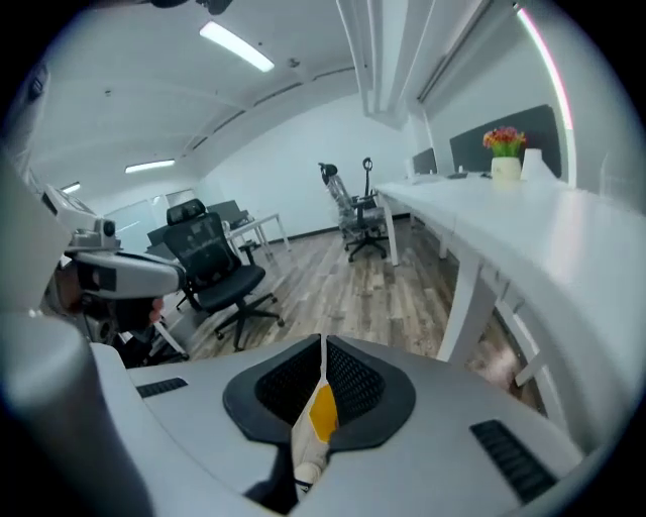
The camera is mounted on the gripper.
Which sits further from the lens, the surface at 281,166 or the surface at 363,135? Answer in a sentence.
The surface at 281,166 is deeper.
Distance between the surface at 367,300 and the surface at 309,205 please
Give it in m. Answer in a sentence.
That's roughly 2.48 m.
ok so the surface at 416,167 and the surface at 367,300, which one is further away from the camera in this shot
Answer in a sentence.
The surface at 416,167 is further.
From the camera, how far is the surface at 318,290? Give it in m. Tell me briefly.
Depth: 1.45 m.
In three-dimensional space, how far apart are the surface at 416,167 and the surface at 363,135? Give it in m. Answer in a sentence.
It comes to 1.42 m.
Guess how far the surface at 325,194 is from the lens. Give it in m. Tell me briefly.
Approximately 2.85 m.
